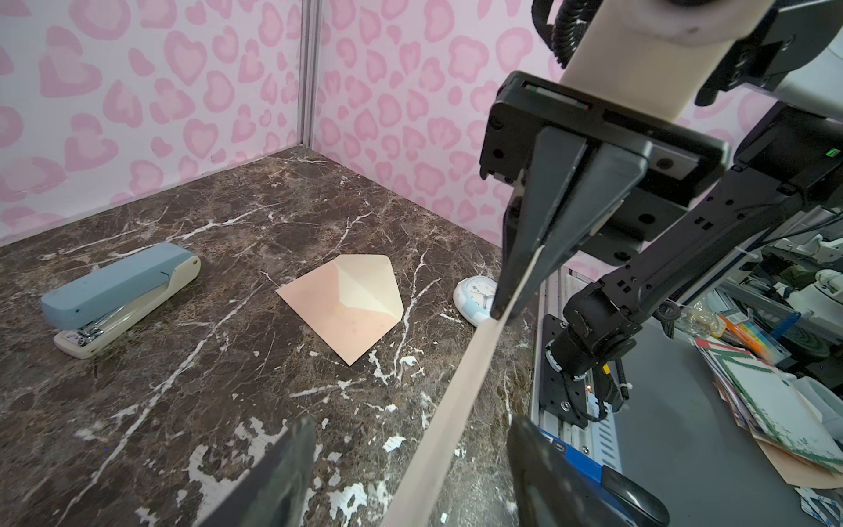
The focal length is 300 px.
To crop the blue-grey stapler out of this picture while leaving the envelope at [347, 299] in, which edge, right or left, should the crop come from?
left

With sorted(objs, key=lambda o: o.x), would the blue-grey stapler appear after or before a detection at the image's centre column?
before

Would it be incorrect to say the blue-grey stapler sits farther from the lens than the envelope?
yes

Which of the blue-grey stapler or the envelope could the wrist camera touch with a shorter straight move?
the blue-grey stapler

